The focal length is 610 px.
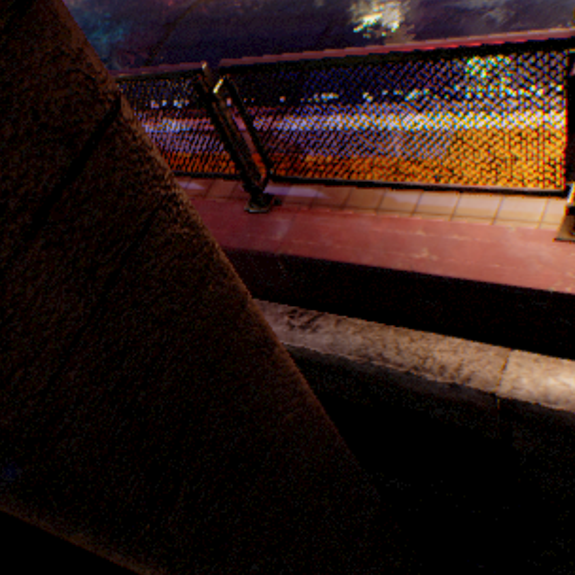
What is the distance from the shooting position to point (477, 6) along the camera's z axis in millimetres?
7822

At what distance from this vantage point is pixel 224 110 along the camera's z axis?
474cm

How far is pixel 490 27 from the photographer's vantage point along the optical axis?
753 centimetres

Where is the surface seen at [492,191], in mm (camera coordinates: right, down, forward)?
(1295, -610, 4436)

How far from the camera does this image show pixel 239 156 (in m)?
4.82

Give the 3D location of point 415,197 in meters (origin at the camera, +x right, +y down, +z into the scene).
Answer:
(1.12, -0.82, 6.15)

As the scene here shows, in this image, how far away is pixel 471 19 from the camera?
7.72 metres

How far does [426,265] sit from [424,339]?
2.58 ft

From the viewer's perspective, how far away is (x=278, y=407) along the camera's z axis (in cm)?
328

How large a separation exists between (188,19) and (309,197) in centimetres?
535

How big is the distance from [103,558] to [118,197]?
2.43 meters

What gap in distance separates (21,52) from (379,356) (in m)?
3.86

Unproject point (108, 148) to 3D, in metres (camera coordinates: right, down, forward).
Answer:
(-0.59, -0.45, 1.93)

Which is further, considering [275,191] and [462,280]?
[275,191]

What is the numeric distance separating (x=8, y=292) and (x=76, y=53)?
74 centimetres

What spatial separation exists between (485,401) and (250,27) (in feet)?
22.7

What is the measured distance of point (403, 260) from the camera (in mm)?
4489

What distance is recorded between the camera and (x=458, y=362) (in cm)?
477

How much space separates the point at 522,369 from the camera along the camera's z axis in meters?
4.60
